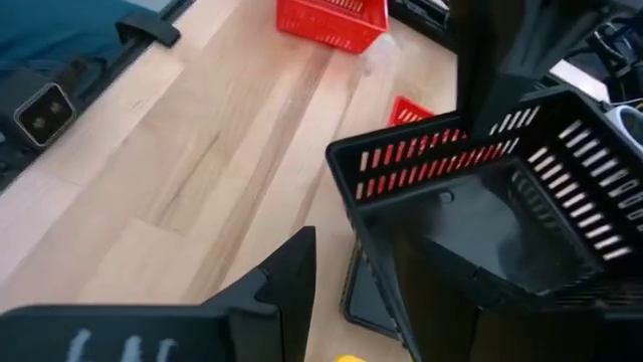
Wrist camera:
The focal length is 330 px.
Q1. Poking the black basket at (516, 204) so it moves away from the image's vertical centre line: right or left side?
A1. Left

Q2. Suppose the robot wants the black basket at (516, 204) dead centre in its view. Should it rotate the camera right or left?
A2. Right

